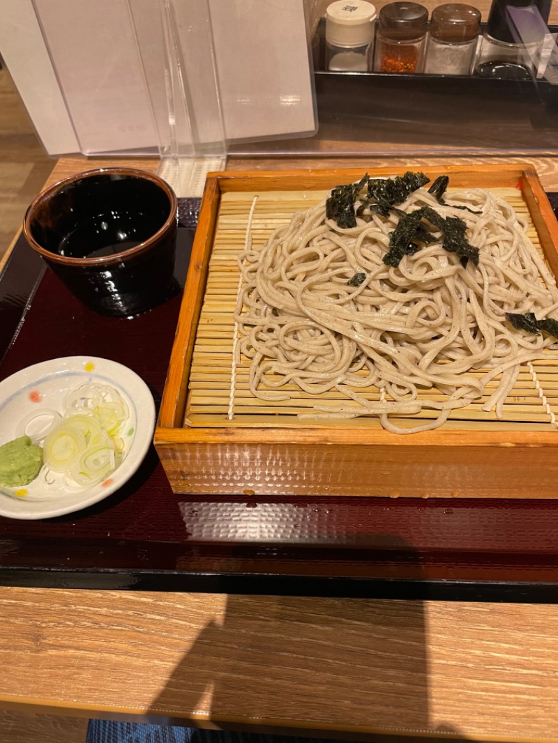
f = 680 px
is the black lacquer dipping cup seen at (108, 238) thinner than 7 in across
yes

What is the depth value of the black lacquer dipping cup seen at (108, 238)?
It's 374 mm away.

